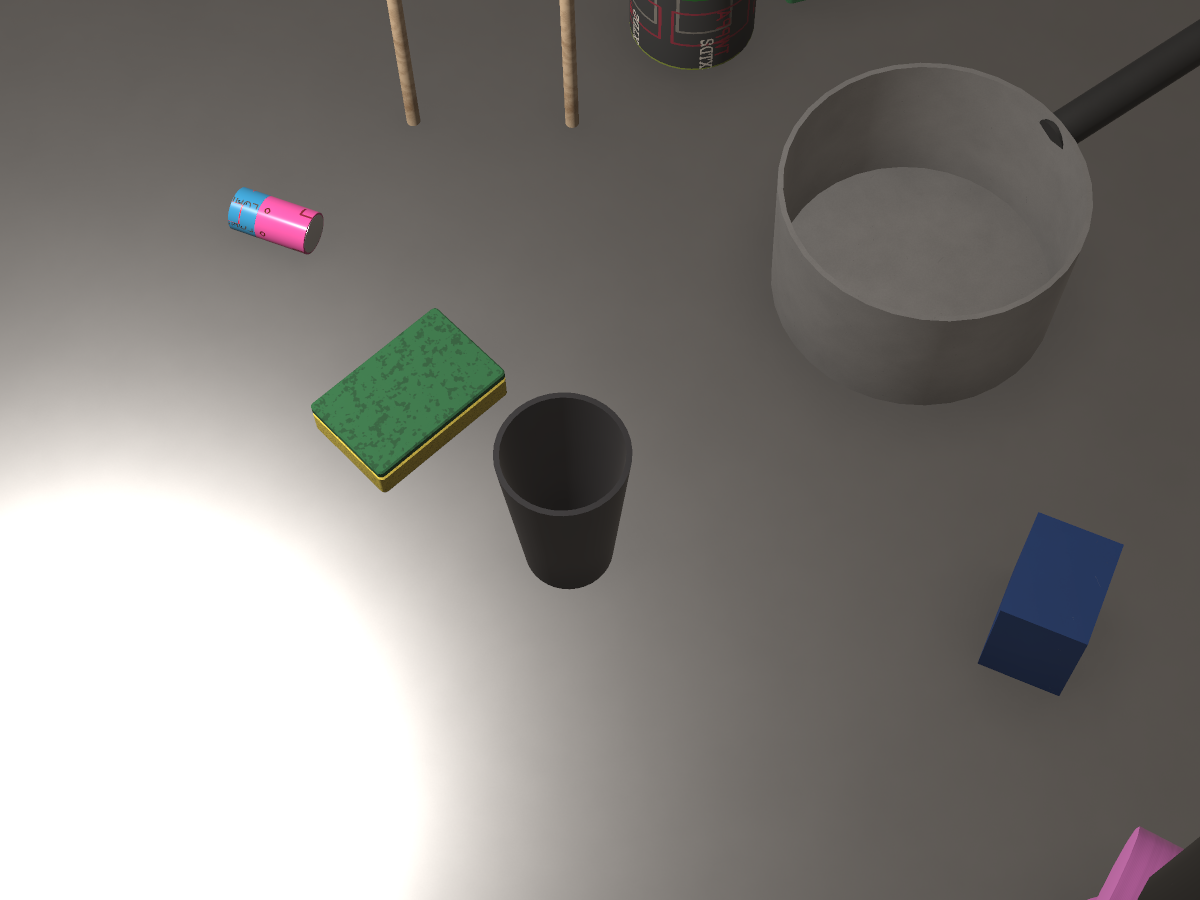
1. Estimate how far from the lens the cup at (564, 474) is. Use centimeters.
The camera is 103.1 centimetres from the cup at (564, 474).
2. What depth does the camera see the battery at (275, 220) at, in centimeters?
Maybe 112.9 centimetres.
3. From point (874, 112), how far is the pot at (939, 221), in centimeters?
8.0 centimetres or so.
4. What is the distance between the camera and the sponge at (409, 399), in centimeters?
It's 107.1 centimetres away.
